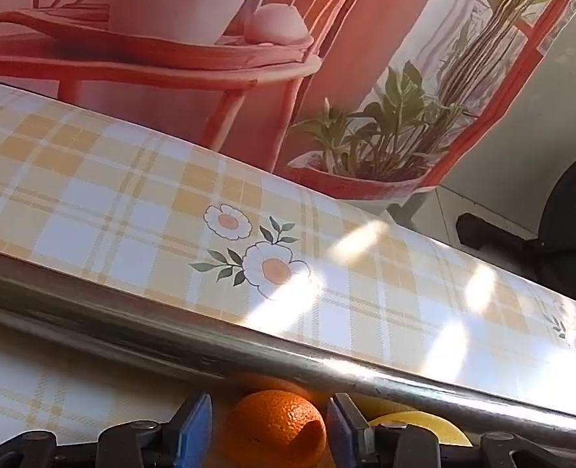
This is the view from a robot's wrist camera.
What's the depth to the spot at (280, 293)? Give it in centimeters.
I'd say 24.4 centimeters.
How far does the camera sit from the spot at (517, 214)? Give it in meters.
Close to 1.462 meters.
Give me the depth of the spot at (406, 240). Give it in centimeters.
33.1 centimeters from the camera.
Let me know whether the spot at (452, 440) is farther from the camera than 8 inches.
No
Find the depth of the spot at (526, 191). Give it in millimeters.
Around 1407 millimeters.
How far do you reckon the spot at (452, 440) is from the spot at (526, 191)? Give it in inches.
They're about 57.0 inches apart.
